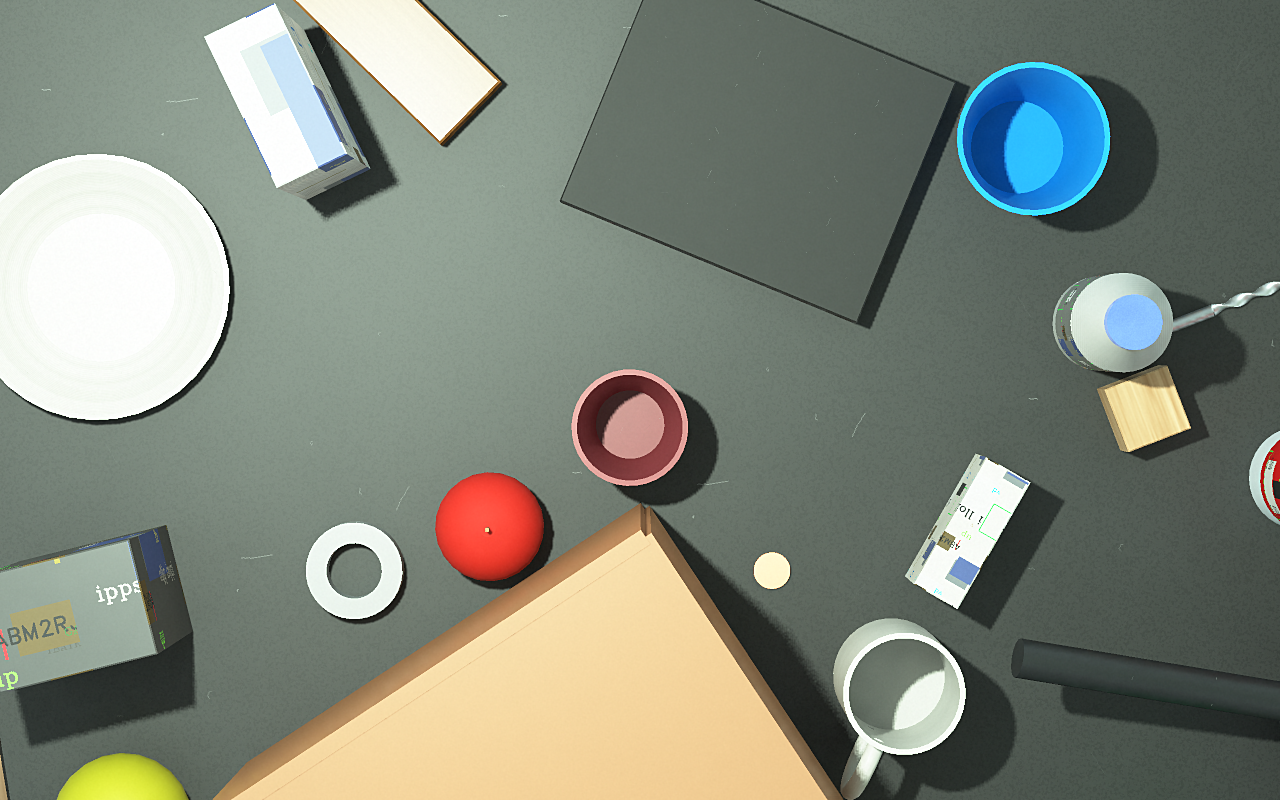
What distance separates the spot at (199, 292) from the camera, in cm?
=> 220 centimeters
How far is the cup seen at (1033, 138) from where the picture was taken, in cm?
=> 221 centimeters
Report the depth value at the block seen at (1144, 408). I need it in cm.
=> 217 centimeters
